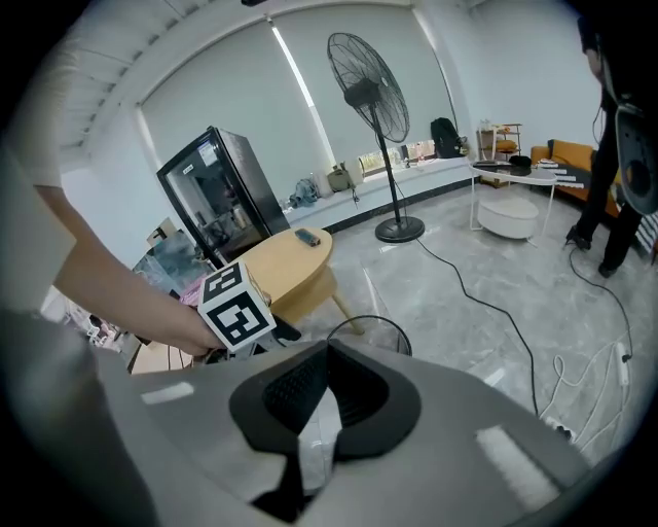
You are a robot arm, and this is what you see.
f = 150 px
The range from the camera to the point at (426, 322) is 592 millimeters.
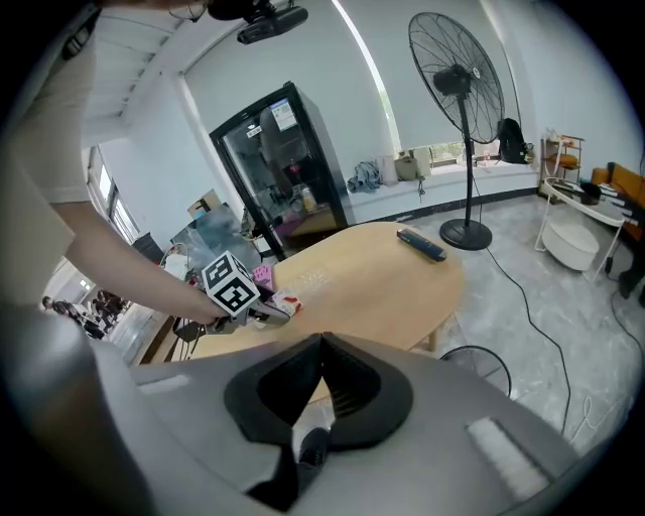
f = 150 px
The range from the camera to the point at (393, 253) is 415 millimeters.
